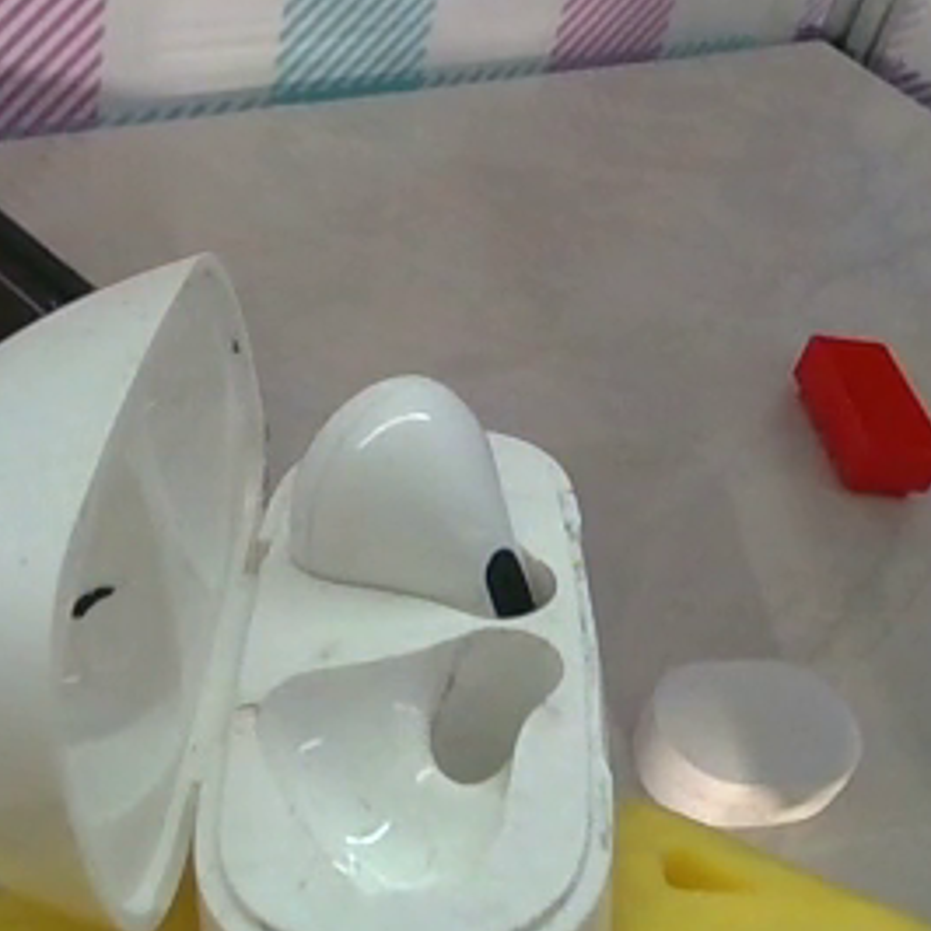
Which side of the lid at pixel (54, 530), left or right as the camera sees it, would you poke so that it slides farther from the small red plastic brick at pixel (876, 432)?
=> right
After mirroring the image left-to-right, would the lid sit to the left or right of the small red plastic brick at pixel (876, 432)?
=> right
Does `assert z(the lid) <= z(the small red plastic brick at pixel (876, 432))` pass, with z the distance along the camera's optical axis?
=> yes
